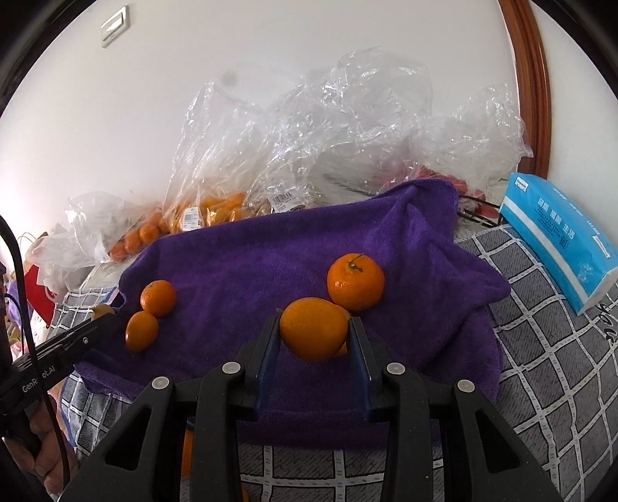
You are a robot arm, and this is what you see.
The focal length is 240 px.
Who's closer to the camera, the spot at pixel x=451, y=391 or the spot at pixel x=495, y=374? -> spot at pixel x=451, y=391
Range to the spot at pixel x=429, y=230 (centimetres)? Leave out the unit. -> 17.8
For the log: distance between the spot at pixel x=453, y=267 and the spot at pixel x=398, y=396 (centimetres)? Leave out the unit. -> 11.8
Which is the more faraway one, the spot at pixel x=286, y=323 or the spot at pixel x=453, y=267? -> spot at pixel x=453, y=267
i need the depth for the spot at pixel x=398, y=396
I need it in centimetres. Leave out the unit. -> 6.2
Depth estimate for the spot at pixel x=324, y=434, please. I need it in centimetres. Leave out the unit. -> 9.2
